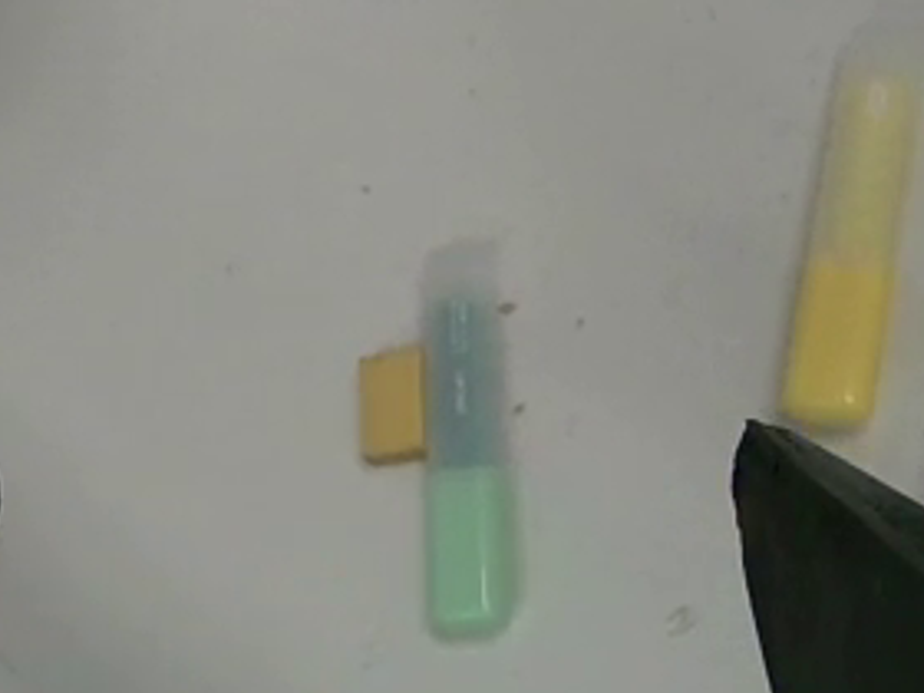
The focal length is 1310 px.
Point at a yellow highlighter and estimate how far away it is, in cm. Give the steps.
Position in the image: (853, 272)
Endpoints: (808, 221), (899, 237)
Apparent size = √((899 - 808)² + (237 - 221)²) = 92 px
True size ≈ 2.4 cm
Distance from the camera = focal length · true size / apparent size = 1310 · 2.4 / 92 = 34.2 cm
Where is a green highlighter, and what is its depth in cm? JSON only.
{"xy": [466, 486], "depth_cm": 37.8}
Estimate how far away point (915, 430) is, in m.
0.342
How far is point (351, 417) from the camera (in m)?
0.416
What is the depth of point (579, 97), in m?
0.418
